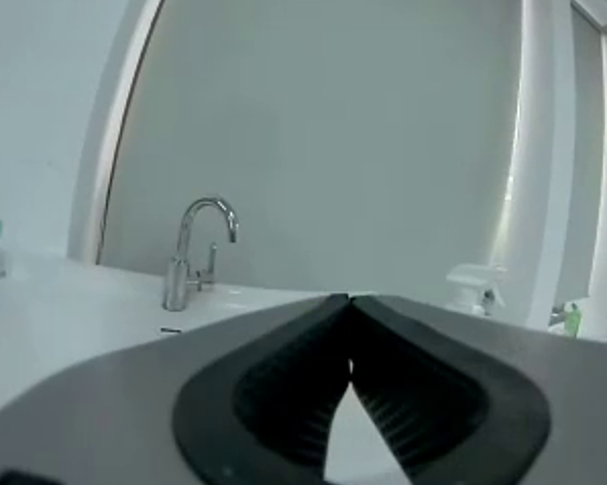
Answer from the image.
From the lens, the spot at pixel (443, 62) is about 960mm away.
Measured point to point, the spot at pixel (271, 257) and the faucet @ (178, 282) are 346mm apart.
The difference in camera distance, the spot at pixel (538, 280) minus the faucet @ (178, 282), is 493mm.
